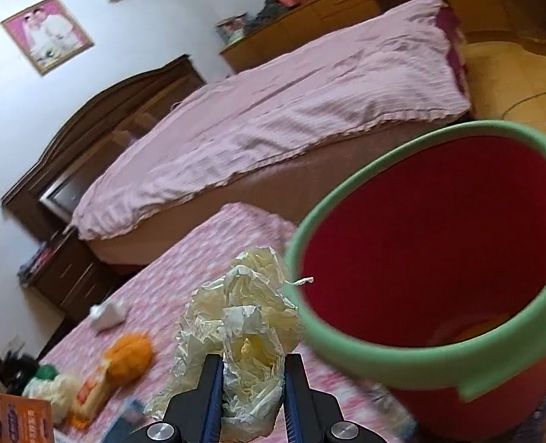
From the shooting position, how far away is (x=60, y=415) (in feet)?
0.954

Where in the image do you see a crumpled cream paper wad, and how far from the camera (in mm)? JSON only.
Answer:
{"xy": [242, 335], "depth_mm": 100}

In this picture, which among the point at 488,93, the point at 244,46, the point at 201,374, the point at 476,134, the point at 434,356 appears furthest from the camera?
the point at 244,46

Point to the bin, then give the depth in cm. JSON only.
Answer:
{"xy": [433, 250], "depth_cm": 35.6}

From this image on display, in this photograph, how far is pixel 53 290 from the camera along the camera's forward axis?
1.633m

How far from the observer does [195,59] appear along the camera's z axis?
311.3cm

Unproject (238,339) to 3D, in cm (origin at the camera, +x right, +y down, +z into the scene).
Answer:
(-1.0, 3.5, 10.0)

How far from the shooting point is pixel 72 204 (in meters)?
1.979

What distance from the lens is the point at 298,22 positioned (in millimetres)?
2815

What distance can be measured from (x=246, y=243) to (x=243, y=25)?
3585 mm

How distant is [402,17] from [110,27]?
2.378 m

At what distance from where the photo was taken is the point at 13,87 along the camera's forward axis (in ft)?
5.957

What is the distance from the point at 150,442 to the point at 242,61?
12.188ft

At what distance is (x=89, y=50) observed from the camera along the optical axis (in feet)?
7.482

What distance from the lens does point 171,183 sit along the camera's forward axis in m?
1.219

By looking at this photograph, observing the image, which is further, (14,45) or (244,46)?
(244,46)

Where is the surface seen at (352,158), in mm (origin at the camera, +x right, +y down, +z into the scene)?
(175, -143, 753)

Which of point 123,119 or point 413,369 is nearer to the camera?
point 413,369

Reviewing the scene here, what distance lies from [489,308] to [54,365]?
64.5 centimetres

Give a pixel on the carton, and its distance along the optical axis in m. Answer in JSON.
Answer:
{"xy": [19, 428], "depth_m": 0.150}
